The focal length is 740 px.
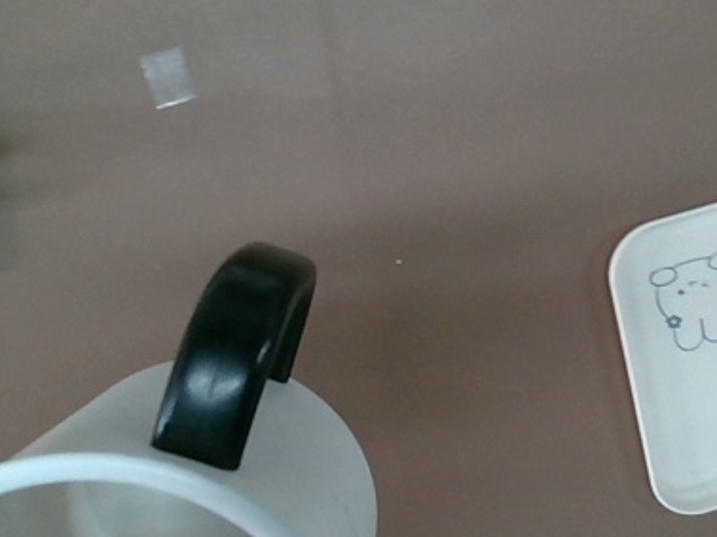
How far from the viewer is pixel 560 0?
1.447 ft

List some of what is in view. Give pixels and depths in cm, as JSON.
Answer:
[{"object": "black loop handle", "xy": [236, 355], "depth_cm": 12.3}]

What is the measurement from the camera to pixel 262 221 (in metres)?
0.465

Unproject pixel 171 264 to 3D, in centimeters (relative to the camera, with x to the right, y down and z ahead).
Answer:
(-11.6, -0.1, 46.9)

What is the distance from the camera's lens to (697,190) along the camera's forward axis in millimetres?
464

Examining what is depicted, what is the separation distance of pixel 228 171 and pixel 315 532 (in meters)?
0.357

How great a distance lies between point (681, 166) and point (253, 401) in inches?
16.34

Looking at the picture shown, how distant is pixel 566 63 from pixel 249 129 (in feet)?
0.640

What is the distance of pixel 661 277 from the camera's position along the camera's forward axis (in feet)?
1.551

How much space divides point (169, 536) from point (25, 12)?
0.349 m

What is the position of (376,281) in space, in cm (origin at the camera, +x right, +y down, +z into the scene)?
(1.2, 0.9, 47.3)

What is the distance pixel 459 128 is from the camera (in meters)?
0.455

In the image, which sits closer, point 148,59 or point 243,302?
point 243,302

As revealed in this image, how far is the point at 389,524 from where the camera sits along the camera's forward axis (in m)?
0.507

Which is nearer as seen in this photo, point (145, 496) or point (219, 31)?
point (145, 496)

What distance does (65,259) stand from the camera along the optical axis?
46.7cm

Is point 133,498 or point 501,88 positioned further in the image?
point 501,88

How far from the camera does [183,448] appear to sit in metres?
0.119
